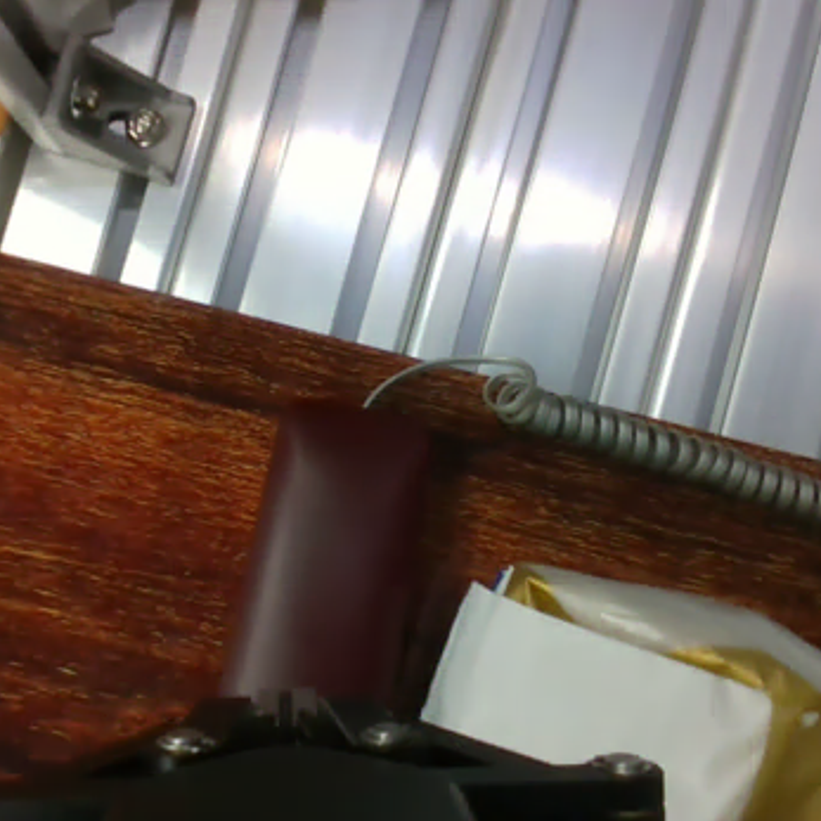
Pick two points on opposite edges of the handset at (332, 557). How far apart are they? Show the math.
Physical span ~ 5.0 cm
Edge pixels: (254, 541), (420, 577)
Span in pixels = sqrt((420 - 254)**2 + (577 - 541)**2) = 170 px
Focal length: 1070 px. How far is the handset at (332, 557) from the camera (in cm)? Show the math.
Depth = focal length * physical span / span in pixels = 1070 * 5.0 / 170 = 31.5 cm
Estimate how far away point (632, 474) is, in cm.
33.5
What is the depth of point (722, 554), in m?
0.33
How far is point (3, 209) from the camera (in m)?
0.34
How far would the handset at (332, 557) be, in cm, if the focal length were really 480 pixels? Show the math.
Depth = focal length * physical span / span in pixels = 480 * 5.0 / 170 = 14.1 cm
